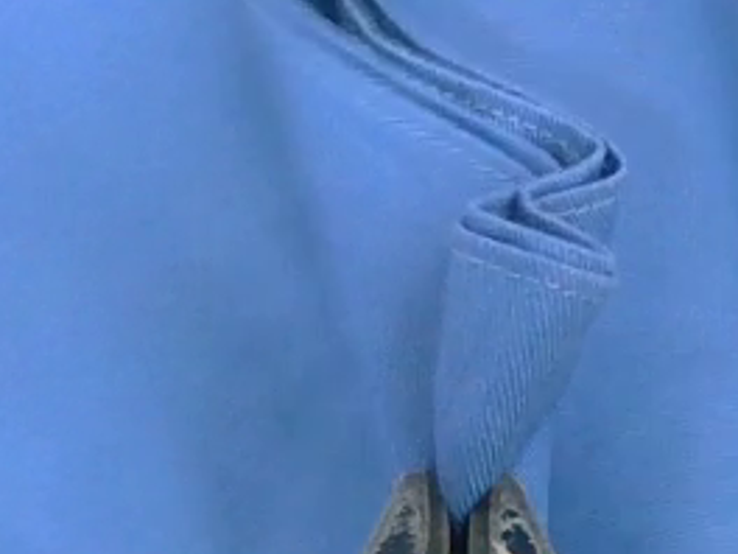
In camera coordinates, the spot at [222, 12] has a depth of 11.0 inches.
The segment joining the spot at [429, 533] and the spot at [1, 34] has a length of 8.5 inches.
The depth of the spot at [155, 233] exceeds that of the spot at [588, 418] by 2.4 inches.
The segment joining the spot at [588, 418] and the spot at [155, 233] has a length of 4.4 inches.
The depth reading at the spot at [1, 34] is 11.6 inches.
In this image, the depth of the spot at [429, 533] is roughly 4.6 inches.
